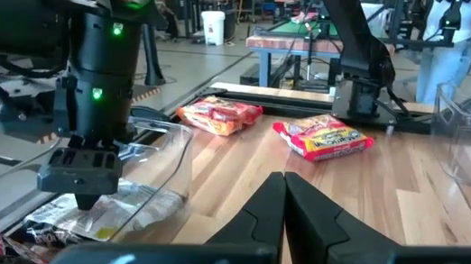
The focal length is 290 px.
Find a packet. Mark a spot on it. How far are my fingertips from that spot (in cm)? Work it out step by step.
Where the fingertips would meet: pixel (287, 186), depth: about 11.0 cm
Packet: pixel (220, 116), depth: about 55.1 cm
Forward = object depth - fingertip depth = 55.1 - 11.0 = 44.1 cm
Right of the fingertips: about -8.4 cm
Down from the fingertips: about -5.5 cm
Straight-line distance = sqrt(forward^2 + right^2 + down^2) = sqrt(44.1^2 + (-8.4)^2 + (-5.5)^2) = 45.2 cm
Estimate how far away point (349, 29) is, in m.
0.467
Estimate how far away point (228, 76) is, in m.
3.881
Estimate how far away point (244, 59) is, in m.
4.688
